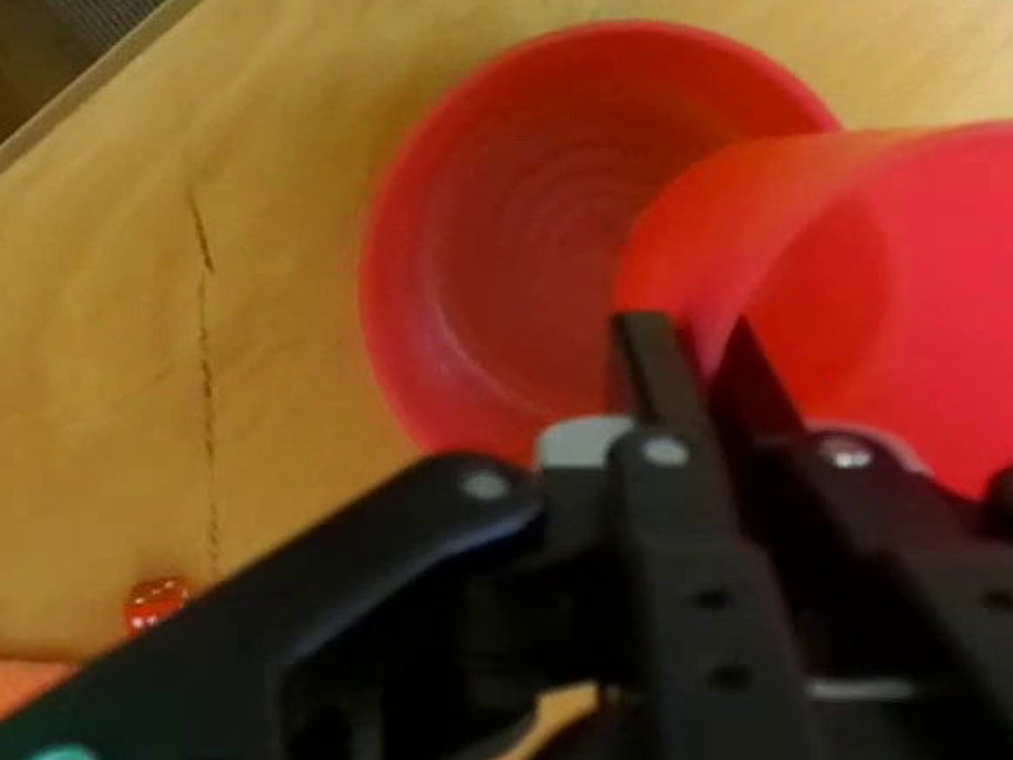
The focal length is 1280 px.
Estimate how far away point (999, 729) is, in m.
0.084
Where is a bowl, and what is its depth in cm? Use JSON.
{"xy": [490, 232], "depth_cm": 32.6}
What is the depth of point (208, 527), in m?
0.348
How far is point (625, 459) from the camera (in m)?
0.125
